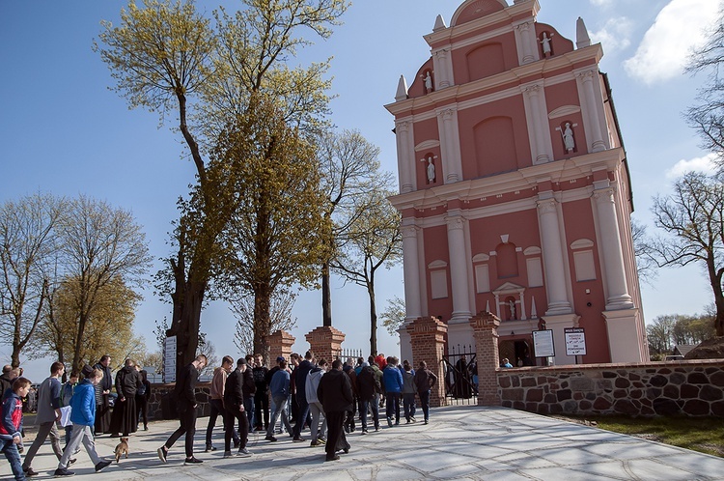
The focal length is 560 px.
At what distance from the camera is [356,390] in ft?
39.8

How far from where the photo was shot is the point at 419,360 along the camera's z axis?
632 inches

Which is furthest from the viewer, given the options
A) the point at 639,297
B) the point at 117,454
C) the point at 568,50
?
the point at 639,297

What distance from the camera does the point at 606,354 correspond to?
2342 cm

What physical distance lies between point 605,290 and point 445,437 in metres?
16.4

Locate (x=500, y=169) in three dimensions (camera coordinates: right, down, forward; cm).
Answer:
(694, -356, 2803)

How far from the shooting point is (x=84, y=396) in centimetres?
865

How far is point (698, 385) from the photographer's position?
12.5 metres

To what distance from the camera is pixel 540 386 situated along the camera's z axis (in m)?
14.5

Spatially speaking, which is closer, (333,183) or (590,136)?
(590,136)

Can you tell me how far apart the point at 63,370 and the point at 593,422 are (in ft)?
35.3

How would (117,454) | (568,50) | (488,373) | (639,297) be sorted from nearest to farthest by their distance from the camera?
1. (117,454)
2. (488,373)
3. (568,50)
4. (639,297)

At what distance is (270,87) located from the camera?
74.5 ft

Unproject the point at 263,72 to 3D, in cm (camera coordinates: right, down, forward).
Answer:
(-390, -660, 2203)

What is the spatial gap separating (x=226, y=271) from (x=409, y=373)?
7464 millimetres

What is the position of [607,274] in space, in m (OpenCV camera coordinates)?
(10.64, 1.48, 24.23)

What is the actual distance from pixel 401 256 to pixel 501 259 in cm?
819

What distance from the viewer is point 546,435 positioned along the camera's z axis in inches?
408

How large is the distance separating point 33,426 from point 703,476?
1802cm

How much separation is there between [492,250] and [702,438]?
1720 centimetres

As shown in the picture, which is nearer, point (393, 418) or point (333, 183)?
point (393, 418)

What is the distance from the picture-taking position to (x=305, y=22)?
22.7m

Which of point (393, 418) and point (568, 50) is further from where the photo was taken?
point (568, 50)
